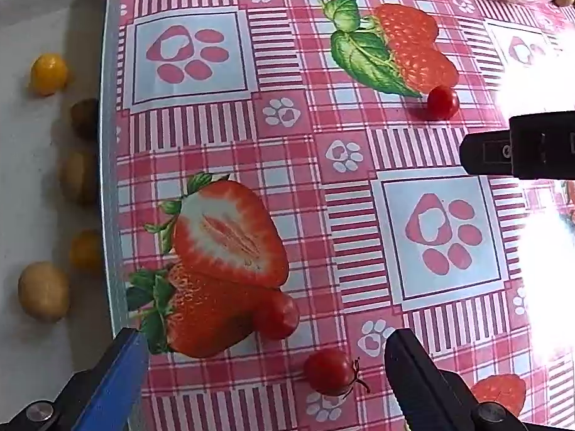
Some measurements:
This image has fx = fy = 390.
### The red cherry tomato @ column 278, row 316: how wide?
Around 0.021 m across.

### What depth does the camera see the red cherry tomato @ column 278, row 316 at?
Looks like 0.161 m.

